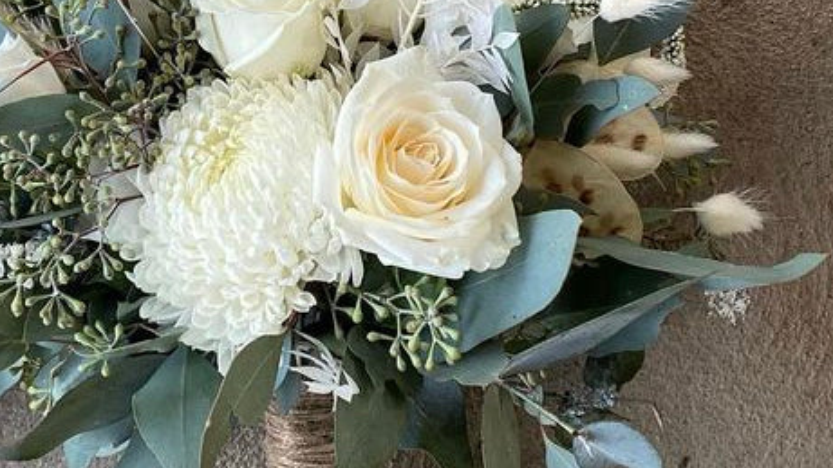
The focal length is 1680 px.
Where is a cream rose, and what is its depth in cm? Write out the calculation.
Pixel: (421, 170)
Edges: (369, 65), (470, 268)
Span in the image = √((470 - 369)² + (268 - 65)²) = 227 px
True span ≈ 8.2 cm
Depth = focal length × true span / span in the image = 1680 × 8.2 / 227 = 60.7 cm
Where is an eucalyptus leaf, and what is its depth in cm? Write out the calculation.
Pixel: (701, 264)
Edges: (580, 252), (821, 264)
Span in the image = √((821 - 580)² + (264 - 252)²) = 241 px
True span ≈ 9.1 cm
Depth = focal length × true span / span in the image = 1680 × 9.1 / 241 = 63.4 cm
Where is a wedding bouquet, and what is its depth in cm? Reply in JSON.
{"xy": [259, 123], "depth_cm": 63.5}
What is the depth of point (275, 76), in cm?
64.5
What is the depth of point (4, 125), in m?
0.639
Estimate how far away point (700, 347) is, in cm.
85.5
